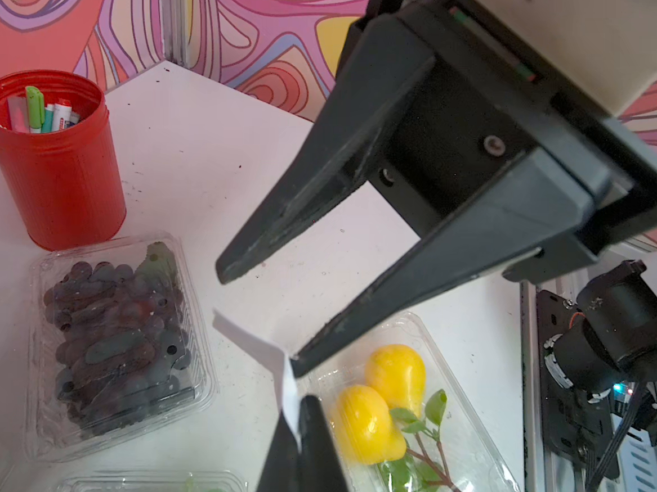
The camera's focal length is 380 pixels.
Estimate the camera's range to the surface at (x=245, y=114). Roughly 0.652 meters.
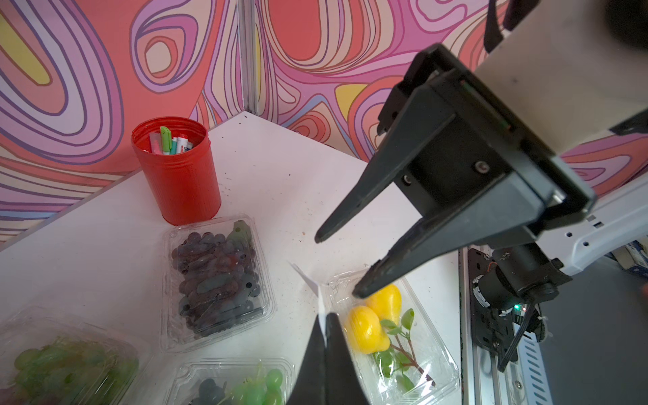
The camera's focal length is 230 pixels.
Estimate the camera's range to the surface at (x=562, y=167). Roughly 0.100 meters.
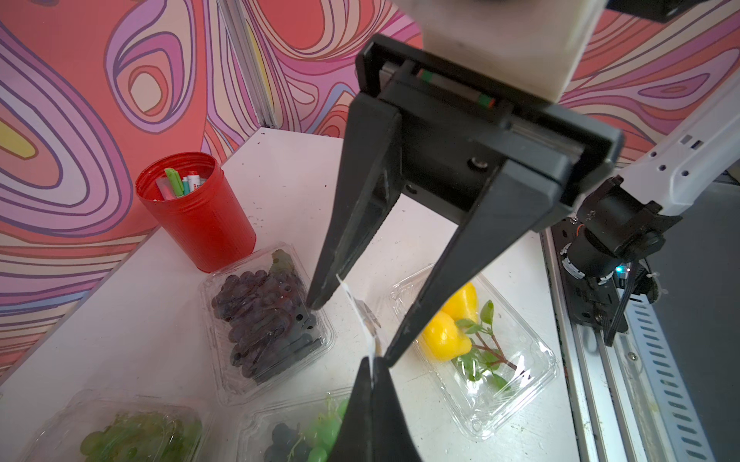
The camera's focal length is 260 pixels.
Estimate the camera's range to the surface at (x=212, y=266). Roughly 0.433 meters.
